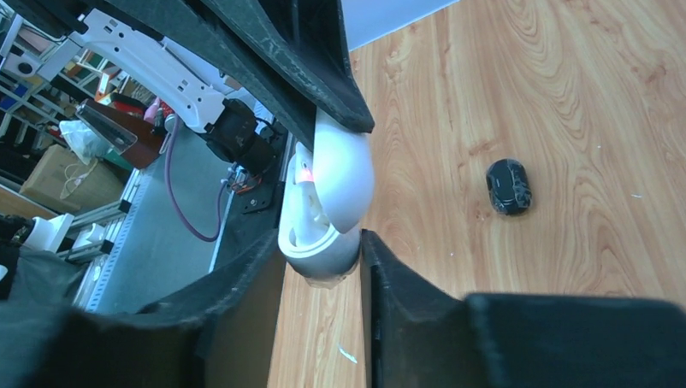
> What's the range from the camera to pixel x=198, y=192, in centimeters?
~76.4 centimeters
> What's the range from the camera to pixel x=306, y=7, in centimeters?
~15.2 centimeters
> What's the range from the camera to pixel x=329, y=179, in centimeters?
~10.3 centimeters
